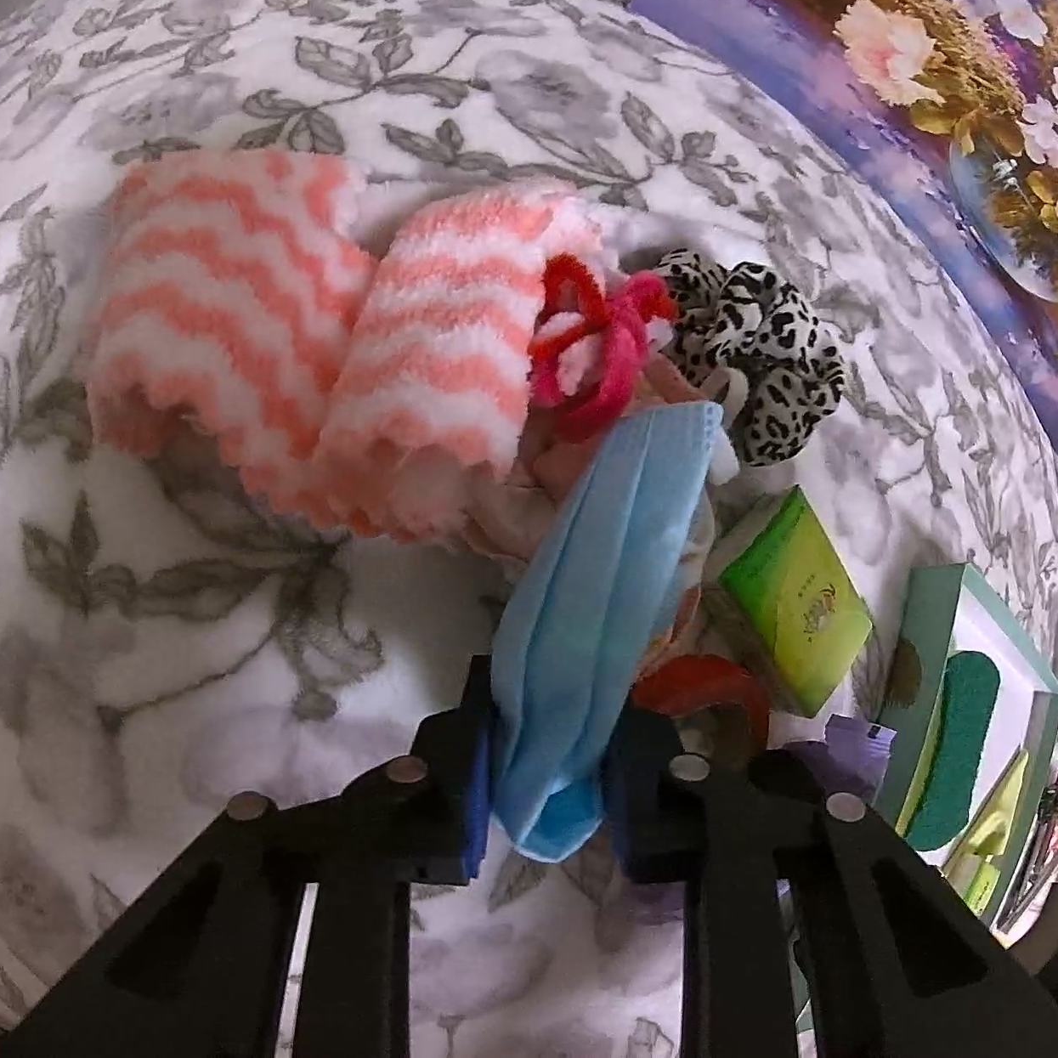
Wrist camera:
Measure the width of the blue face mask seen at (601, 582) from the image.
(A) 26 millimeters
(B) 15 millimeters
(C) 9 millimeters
(A)
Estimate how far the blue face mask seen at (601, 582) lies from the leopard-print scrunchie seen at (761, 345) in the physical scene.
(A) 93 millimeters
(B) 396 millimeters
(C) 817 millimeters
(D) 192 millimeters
(A)
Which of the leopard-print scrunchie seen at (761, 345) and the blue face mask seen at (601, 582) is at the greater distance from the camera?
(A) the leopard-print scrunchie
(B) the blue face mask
(A)
